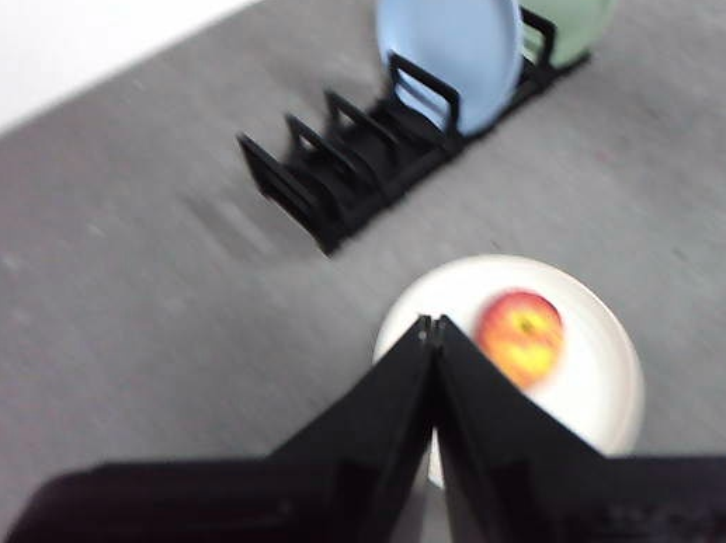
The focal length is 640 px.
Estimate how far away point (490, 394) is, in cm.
9.4
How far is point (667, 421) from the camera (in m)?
0.49
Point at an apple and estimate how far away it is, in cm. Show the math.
Location: (521, 326)
Endpoints: (491, 302), (554, 365)
Size in the image = √((554 - 491)² + (365 - 302)²) = 89 px
Real size ≈ 6.8 cm
Distance = focal length · real size / size in the image = 640 · 6.8 / 89 = 48.9 cm
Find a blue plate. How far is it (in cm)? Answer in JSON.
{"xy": [448, 9], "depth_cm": 66.3}
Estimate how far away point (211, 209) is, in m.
0.65
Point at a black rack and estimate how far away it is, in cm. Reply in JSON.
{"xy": [340, 174], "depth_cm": 64.7}
